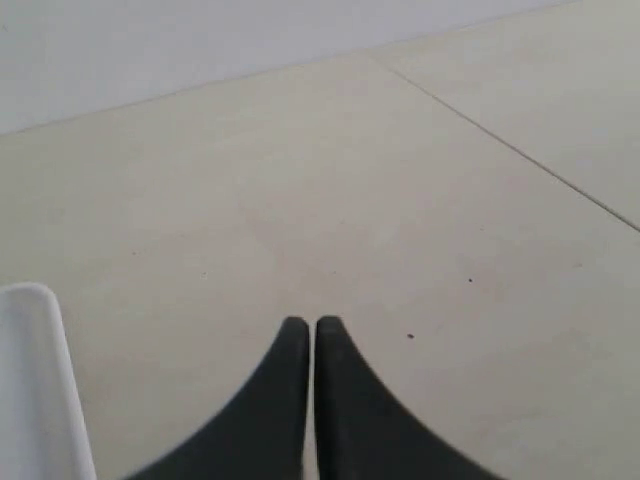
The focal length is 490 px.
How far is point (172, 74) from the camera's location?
56.8cm

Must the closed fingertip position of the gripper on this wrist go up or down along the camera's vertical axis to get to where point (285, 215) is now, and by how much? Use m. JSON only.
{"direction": "up", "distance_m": 0.035}

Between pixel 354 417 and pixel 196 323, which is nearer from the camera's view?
pixel 354 417

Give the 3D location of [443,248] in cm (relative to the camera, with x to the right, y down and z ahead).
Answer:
(9.4, 2.3, 37.3)

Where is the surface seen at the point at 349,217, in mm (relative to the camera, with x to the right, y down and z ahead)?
(25, -1, 408)

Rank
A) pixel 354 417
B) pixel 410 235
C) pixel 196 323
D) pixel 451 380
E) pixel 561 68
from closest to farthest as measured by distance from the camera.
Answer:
pixel 354 417 → pixel 451 380 → pixel 196 323 → pixel 410 235 → pixel 561 68

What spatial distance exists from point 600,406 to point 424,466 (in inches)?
10.36

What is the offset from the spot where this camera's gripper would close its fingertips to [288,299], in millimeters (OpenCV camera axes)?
(-21, 24, 222)

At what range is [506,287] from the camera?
0.341 meters

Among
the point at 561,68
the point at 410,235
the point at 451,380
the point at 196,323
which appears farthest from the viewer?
the point at 561,68

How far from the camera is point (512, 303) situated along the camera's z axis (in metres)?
0.330

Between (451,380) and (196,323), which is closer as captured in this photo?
(451,380)

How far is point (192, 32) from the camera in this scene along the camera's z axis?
1.803ft

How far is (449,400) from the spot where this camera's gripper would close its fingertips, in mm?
189

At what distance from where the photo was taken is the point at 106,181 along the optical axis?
0.467 metres

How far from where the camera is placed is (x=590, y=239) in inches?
14.66

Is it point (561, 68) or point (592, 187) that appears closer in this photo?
point (592, 187)

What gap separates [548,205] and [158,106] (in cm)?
43.3

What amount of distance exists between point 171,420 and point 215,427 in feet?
0.766

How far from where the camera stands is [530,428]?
26.4 cm

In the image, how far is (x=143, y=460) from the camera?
0.858ft

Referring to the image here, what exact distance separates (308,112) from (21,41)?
28.9 centimetres

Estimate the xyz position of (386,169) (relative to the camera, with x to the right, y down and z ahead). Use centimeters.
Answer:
(6.3, -4.6, 45.9)

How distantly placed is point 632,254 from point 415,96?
0.961 ft

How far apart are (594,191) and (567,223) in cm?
5.3

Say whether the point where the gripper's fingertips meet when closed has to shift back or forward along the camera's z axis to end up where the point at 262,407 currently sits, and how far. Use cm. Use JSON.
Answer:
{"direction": "back", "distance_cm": 4.3}

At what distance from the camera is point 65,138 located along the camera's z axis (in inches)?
21.02
